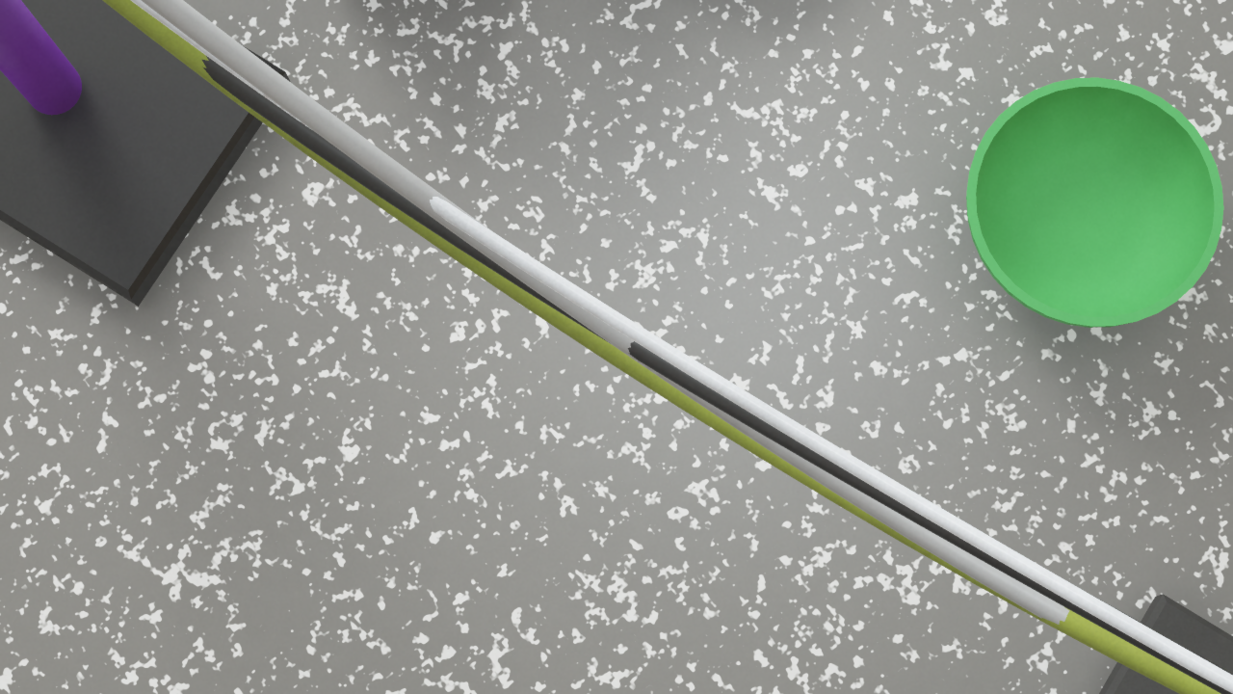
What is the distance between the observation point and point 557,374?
2.432ft

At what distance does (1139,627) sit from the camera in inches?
20.20

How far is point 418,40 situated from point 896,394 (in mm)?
201

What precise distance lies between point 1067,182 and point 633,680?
21.9 centimetres

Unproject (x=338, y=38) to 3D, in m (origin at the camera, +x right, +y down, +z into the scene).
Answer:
(-0.095, -0.105, 0.764)

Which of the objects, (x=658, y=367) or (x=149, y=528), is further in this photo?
(x=149, y=528)

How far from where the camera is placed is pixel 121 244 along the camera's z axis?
0.735 m

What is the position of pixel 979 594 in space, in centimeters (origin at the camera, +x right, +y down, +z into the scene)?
(11.7, 8.0, 72.7)

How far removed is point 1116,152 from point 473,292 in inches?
8.64

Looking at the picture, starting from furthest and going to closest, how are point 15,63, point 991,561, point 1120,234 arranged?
point 1120,234, point 15,63, point 991,561

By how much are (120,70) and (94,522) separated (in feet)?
0.492

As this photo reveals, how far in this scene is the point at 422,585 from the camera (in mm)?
729

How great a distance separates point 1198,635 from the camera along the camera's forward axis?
2.326 ft

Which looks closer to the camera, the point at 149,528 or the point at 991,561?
the point at 991,561

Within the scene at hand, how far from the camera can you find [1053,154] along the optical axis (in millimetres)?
749

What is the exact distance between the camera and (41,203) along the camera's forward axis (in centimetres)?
73.8

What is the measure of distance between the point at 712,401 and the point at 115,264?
0.873 ft

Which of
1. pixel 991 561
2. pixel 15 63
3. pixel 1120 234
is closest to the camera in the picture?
pixel 991 561

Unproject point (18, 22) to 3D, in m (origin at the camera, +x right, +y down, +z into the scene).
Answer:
(-0.179, -0.097, 0.671)

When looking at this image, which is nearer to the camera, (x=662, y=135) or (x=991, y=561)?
(x=991, y=561)

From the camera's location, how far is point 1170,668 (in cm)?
53.7

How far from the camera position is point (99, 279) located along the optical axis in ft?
2.411

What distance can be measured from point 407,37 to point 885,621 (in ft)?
0.830
